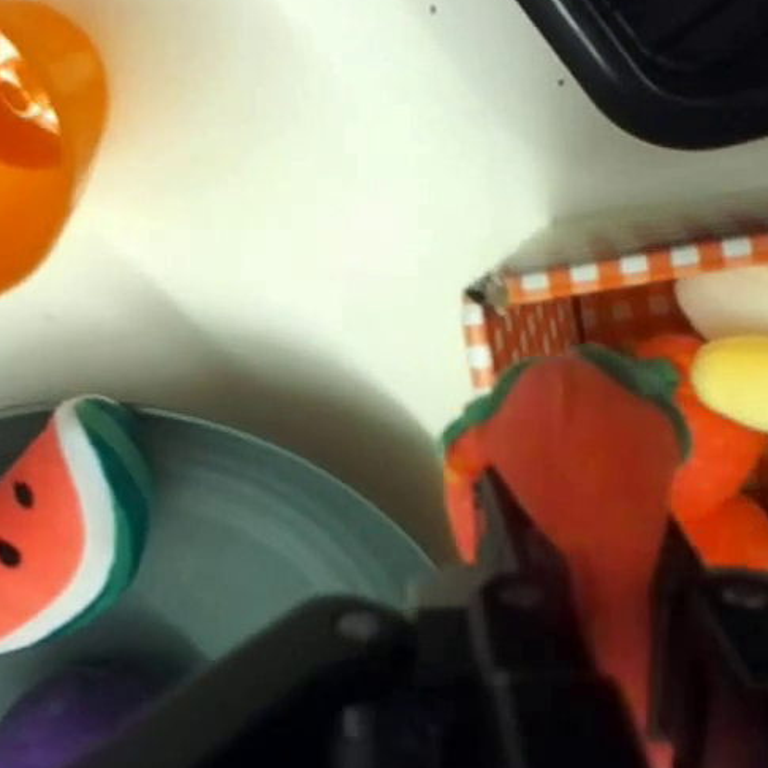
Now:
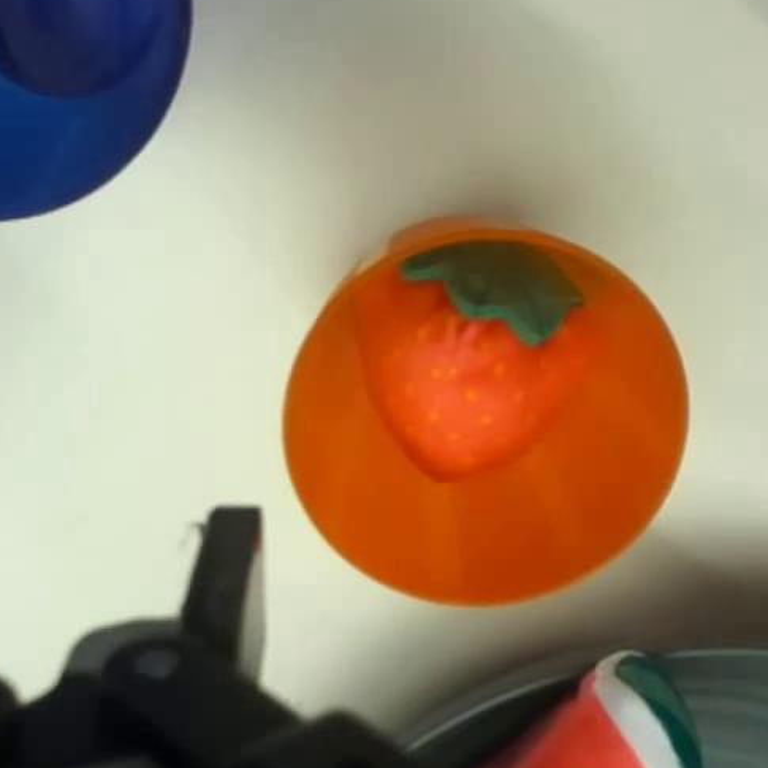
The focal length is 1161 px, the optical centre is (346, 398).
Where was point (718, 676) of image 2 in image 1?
[215, 452]
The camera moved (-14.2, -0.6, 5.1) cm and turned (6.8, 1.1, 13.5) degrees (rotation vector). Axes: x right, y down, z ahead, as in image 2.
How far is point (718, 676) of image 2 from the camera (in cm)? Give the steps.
In image 1: (215, 452)
Lens distortion: small
With the camera's turn undone = (215, 452) rotated by (-6.8, -1.1, -13.5) degrees = (223, 623)
Parallax in x = 223 - 718 = -495 px
Pixels from centre = 223 - 346 = -123 px
Depth = (focal length * move right - pixels from centre * move ahead) / parallax = (1161 * (-14.2) - (-123) * 5.1) / (-495) = (-16486.2 - (-627.3)) / (-495) = -15858.9 / (-495) = 32.0 cm
